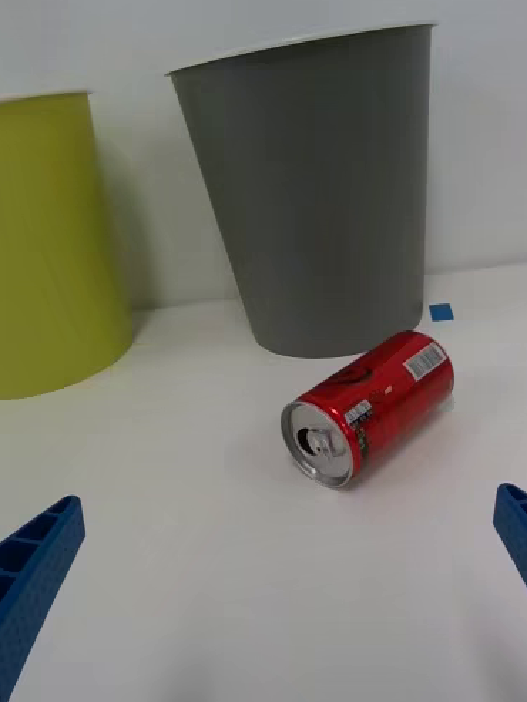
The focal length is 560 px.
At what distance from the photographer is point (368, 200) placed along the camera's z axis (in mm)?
386

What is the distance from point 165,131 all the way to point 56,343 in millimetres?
231

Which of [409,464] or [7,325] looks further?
[7,325]

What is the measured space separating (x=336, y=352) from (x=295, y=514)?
0.18m

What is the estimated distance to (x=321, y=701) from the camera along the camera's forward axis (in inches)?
8.02

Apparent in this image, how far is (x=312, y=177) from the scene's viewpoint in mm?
372

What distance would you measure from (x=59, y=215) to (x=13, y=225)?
0.04m

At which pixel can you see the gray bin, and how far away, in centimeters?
(314, 202), 38.3 centimeters

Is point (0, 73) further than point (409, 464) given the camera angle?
Yes

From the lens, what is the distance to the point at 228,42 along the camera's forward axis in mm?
497

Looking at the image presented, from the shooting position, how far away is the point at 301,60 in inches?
12.92

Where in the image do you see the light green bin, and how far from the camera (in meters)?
(29, 245), 0.427 meters

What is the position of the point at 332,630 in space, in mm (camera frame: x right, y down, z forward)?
(29, 115, 229)

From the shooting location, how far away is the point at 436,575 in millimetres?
243

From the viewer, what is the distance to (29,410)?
0.46 meters

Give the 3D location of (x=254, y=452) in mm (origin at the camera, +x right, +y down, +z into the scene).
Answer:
(-5, 63, 352)

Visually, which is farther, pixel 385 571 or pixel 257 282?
pixel 257 282

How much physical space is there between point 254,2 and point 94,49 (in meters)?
0.15

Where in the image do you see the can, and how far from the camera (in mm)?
(369, 407), 295 mm

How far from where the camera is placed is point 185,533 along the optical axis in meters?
0.30
